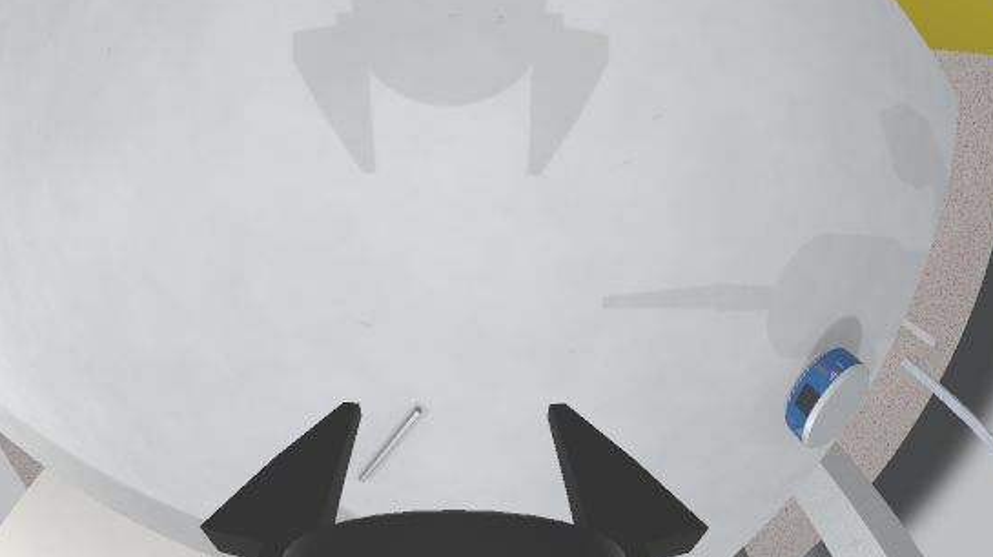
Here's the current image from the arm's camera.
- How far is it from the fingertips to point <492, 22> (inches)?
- My estimate: 6 in.
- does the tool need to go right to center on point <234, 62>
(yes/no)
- No
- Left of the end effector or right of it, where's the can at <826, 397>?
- Right, no doubt.
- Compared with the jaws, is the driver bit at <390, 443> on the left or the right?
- The answer is left.
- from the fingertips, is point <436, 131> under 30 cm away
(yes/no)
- Yes
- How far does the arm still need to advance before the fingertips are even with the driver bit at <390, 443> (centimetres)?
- 7 cm from the fingertips.
